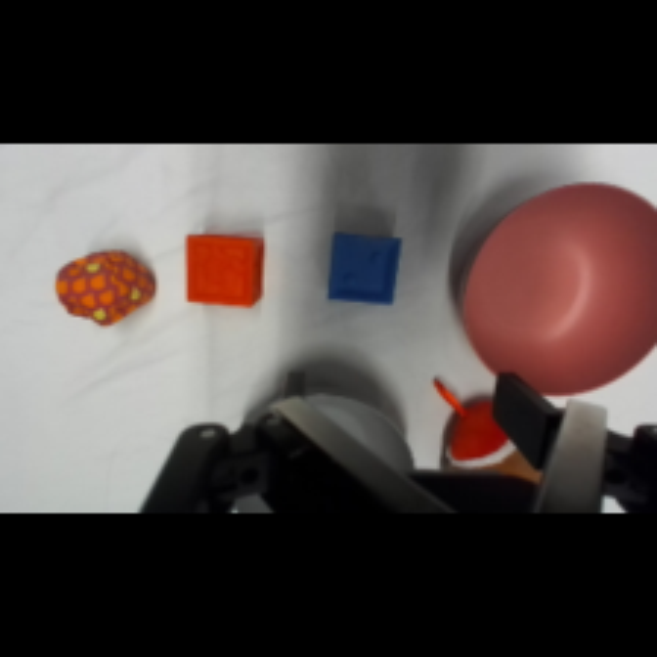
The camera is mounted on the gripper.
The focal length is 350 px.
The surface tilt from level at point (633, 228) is 67°.
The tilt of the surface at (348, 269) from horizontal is 1°.
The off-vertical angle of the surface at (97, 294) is 73°.
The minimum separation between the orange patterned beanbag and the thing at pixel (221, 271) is 50 mm.
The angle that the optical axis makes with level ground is 77°.
